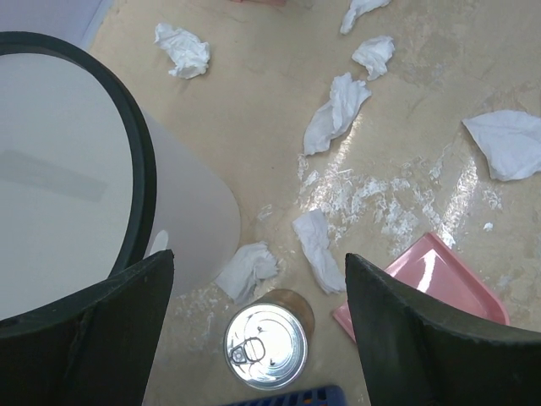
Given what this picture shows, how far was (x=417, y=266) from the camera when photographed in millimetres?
369

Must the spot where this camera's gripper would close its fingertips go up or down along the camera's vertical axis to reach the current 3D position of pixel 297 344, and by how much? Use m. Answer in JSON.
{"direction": "down", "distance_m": 0.092}

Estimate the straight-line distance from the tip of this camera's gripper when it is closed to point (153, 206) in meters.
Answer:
0.066

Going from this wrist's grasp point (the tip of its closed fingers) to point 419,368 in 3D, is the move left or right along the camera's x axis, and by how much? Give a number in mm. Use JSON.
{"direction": "right", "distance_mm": 40}

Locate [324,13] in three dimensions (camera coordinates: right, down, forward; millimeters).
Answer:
(64, -252, 430)

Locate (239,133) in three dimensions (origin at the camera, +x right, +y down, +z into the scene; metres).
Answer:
(-0.047, -0.094, 0.427)

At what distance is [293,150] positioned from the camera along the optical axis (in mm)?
412

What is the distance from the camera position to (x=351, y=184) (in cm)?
39.4

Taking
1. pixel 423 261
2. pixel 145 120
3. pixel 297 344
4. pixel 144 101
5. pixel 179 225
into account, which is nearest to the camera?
pixel 145 120

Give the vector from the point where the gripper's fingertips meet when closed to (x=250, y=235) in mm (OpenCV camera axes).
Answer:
(-23, 12, 259)

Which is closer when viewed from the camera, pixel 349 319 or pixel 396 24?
pixel 349 319

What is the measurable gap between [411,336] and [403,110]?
371 mm

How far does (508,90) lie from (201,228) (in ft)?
1.247

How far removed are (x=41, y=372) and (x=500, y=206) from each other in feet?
1.382

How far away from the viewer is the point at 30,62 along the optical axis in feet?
0.659

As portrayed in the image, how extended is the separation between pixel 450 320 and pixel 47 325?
0.090 m

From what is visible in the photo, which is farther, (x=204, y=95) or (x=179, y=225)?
(x=204, y=95)

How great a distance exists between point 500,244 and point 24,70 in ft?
1.481

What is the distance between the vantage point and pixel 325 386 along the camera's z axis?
366 millimetres

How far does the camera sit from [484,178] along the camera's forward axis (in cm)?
37.0

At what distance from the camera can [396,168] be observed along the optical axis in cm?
38.8

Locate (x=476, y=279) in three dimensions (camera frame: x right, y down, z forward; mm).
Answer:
(214, 79, 349)

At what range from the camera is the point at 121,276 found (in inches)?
4.30

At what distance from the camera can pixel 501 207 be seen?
0.363 m

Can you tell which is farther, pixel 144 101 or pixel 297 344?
pixel 144 101

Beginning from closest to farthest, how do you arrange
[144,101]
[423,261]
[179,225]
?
[179,225], [423,261], [144,101]

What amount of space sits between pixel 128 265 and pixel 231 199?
22.8cm
